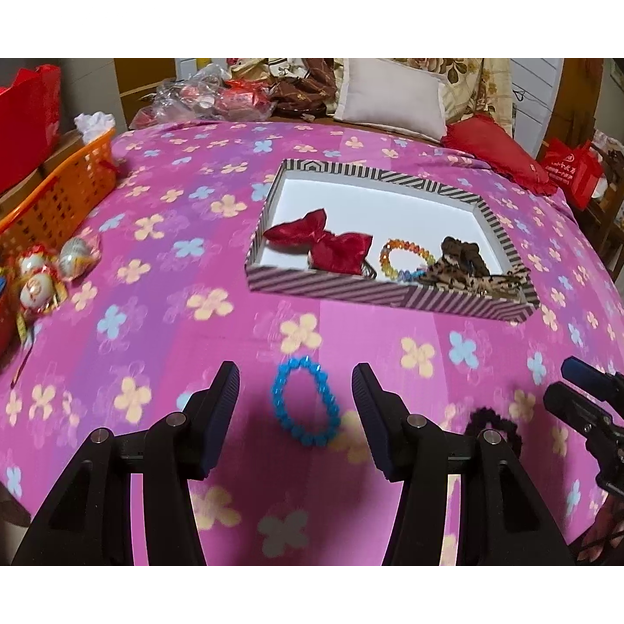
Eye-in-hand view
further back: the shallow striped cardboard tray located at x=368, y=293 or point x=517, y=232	point x=517, y=232
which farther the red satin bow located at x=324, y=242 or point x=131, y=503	red satin bow located at x=324, y=242
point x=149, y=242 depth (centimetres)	28.5
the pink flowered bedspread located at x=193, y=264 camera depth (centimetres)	26.9
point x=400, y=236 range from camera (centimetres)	31.7
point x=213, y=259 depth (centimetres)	27.6
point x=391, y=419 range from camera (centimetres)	8.2
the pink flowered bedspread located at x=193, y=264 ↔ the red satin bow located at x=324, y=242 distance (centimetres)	14.3
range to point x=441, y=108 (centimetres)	69.6
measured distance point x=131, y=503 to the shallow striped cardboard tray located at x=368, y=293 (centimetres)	27.0
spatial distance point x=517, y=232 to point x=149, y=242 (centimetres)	60.7
